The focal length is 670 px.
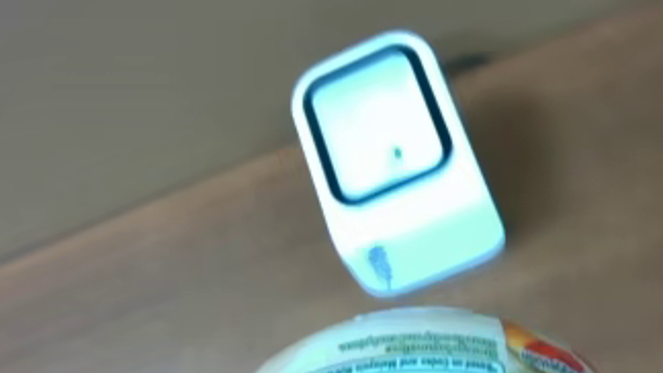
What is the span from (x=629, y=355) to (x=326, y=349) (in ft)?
0.925

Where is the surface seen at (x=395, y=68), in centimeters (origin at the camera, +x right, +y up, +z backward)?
(3.8, 6.6, -38.3)

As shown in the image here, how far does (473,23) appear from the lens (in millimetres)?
450

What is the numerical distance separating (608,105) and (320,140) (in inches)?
7.22

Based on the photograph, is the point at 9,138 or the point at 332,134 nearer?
the point at 332,134

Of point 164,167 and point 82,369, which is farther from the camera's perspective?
point 164,167

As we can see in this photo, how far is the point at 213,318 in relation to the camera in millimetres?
453

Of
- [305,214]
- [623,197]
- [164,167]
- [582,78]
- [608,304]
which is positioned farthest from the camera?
[164,167]

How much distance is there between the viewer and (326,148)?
38.6 cm

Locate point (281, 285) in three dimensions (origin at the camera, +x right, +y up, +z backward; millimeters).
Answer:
(-32, -66, -444)

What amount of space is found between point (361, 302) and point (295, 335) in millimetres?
47

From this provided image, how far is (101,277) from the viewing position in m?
0.525

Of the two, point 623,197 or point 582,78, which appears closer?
point 623,197

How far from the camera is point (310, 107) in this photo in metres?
0.398

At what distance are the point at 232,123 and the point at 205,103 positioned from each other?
2.6cm

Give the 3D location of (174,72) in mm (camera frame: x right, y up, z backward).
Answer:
(-98, 72, -457)

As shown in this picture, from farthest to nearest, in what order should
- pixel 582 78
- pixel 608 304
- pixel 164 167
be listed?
1. pixel 164 167
2. pixel 582 78
3. pixel 608 304

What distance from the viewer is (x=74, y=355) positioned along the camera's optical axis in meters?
0.492

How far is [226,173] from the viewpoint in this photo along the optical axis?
0.529 m

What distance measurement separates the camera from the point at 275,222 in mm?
478

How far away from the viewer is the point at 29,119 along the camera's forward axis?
0.475m

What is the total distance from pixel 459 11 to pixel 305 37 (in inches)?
3.99

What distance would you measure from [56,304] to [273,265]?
0.613 ft
